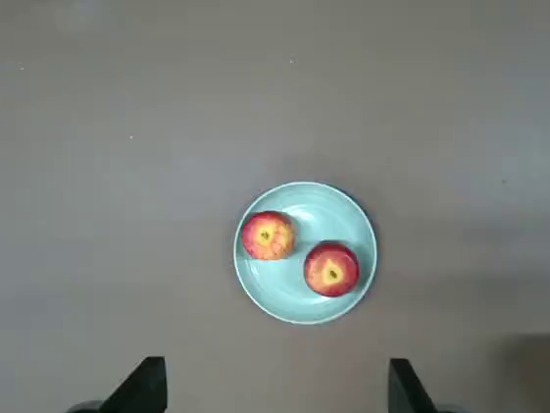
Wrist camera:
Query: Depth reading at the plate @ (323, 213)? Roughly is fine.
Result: 54 cm
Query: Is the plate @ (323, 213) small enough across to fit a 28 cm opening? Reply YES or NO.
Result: YES
